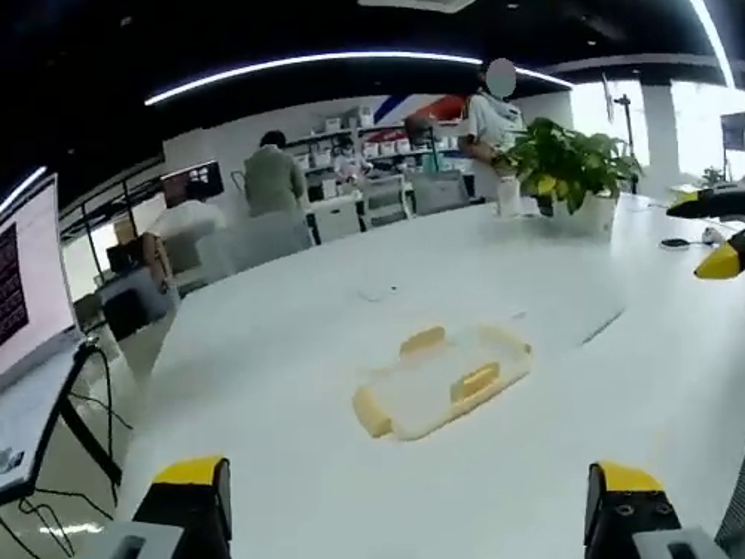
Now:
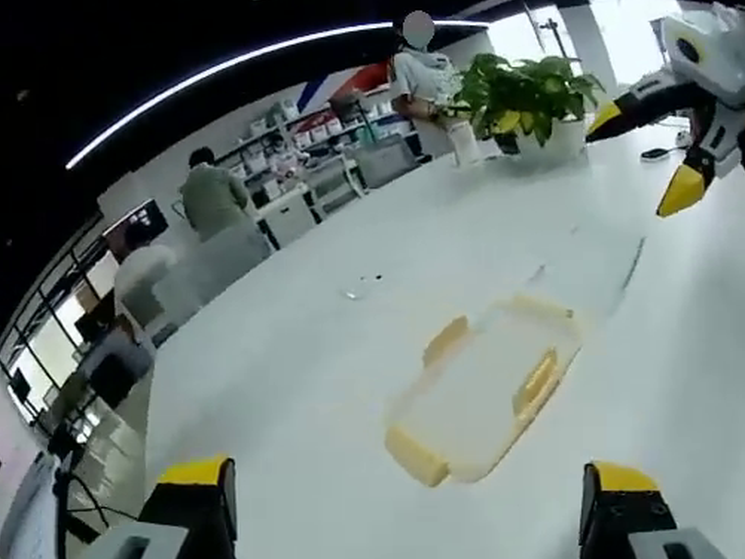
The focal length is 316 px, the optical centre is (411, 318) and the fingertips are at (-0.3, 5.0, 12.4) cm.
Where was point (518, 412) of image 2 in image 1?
[454, 400]
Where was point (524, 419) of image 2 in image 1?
[459, 407]
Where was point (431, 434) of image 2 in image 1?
[386, 401]
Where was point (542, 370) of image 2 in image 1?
[481, 375]
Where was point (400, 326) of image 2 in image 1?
[396, 326]
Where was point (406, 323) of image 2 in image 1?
[401, 325]
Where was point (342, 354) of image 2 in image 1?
[343, 336]
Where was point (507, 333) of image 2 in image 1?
[474, 351]
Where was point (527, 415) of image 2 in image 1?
[462, 405]
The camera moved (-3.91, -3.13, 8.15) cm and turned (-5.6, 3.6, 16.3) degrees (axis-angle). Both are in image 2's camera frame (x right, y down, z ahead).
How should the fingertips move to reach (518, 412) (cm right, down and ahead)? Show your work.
Match in image 1: (454, 400)
Lens distortion: too large to triangulate
Estimated depth ~ 21.1 cm
Right of the camera ~ 7.7 cm
Down from the camera ~ 6.8 cm
Offset = (right, down, depth) - fingertips = (7.7, 6.8, 21.1) - (-0.3, 5.0, 12.4) = (8.0, 1.8, 8.7) cm
Between the fingers? no
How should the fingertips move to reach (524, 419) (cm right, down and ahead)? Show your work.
Match in image 1: (459, 407)
Lens distortion: too large to triangulate
Estimated depth ~ 21.4 cm
Right of the camera ~ 8.4 cm
Down from the camera ~ 7.5 cm
Offset = (right, down, depth) - fingertips = (8.4, 7.5, 21.4) - (-0.3, 5.0, 12.4) = (8.7, 2.5, 9.0) cm
Between the fingers? no
